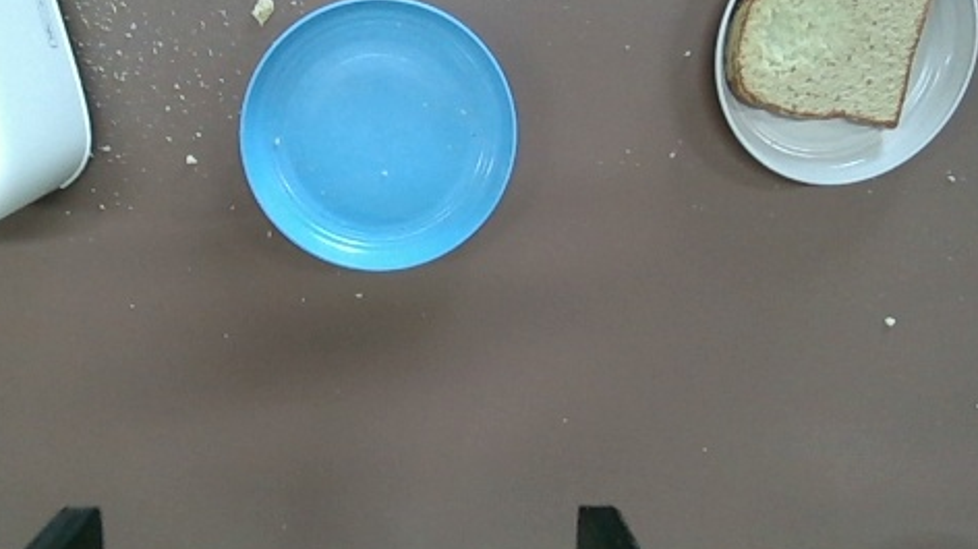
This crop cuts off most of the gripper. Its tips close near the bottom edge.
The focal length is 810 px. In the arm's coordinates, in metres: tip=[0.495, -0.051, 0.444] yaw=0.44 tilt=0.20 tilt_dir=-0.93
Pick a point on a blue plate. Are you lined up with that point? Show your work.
Blue plate: at (380, 112)
Going straight down, the gripper lands at: (355, 138)
Gap right in the picture ≈ 0.018 m
Gap up in the picture ≈ 0.019 m
Picture right, in the arm's axes = (cos(yaw), sin(yaw)) = (cos(0.44), sin(0.44)) = (0.905, 0.426)
Picture up, in the arm's axes = (-sin(yaw), cos(yaw)) = (-0.426, 0.905)
Move = gap right · picture right + gap up · picture up = 0.018 · (0.905, 0.426) + 0.019 · (-0.426, 0.905) = (0.008, 0.025) m
New position = tip + move = (0.495, -0.051) + (0.008, 0.025) = (0.503, -0.026) m
Distance to move = √(0.008² + 0.025²) = 0.026 m
Lined up (within 0.02 m)? 0.026 ≥ 0.02, so no
